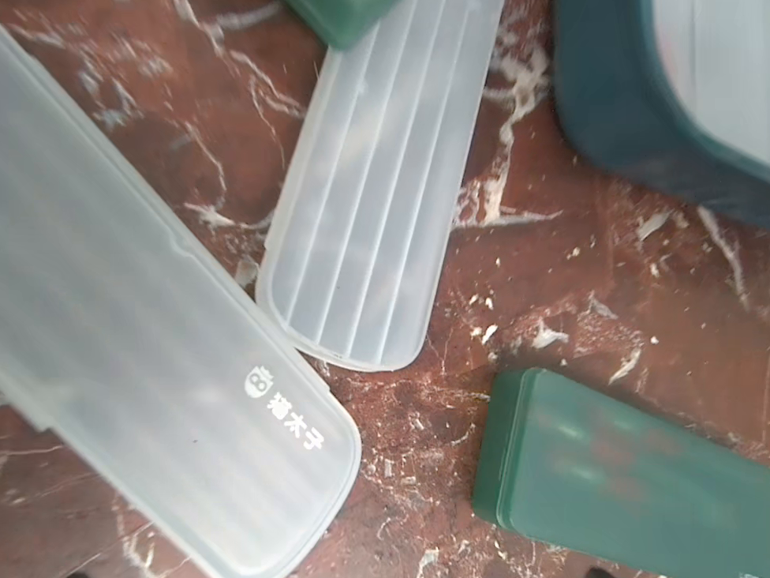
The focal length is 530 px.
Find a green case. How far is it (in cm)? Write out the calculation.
Pixel: (597, 480)
Edge pixels: (614, 560), (655, 418)
Apparent size = sqrt((655 - 614)^2 + (560 - 418)^2) = 148 px
Actual size ≈ 6.9 cm
Distance from the camera = focal length * actual size / apparent size = 530 * 6.9 / 148 = 24.7 cm
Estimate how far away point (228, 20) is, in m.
0.230
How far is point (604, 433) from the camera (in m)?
0.256
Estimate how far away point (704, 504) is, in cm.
28.3
